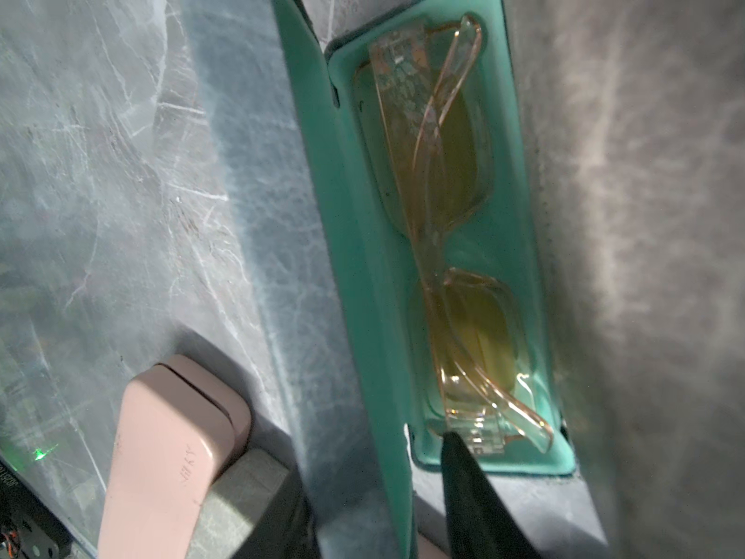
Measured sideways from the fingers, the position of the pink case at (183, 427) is 10 centimeters left.
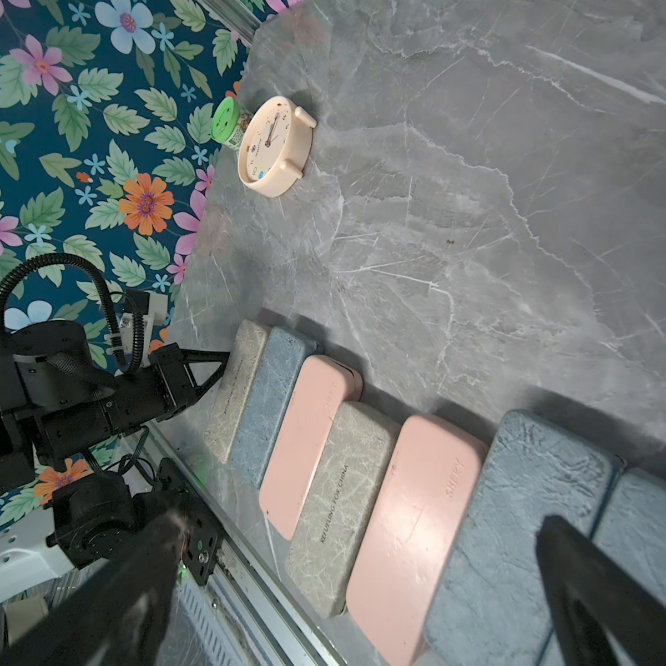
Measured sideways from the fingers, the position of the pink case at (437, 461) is 7 centimeters right.
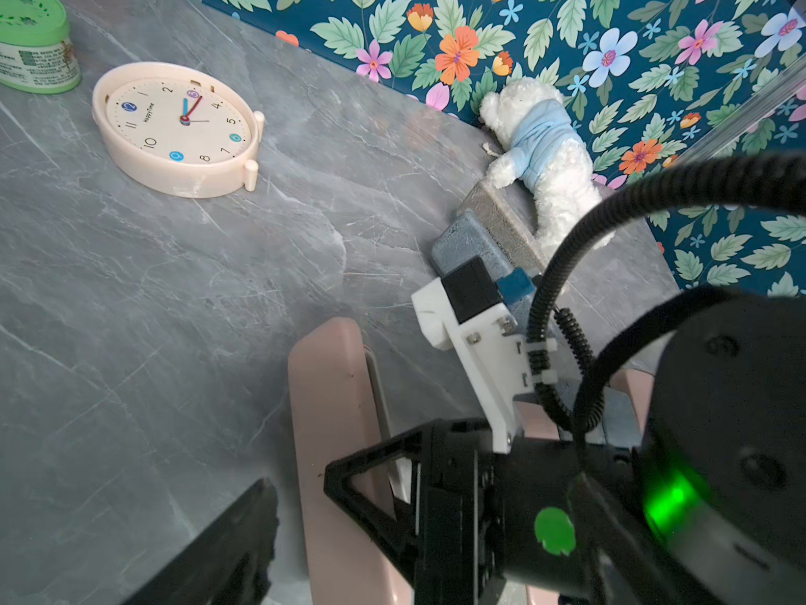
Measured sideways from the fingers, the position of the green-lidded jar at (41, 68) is 32 centimeters left.
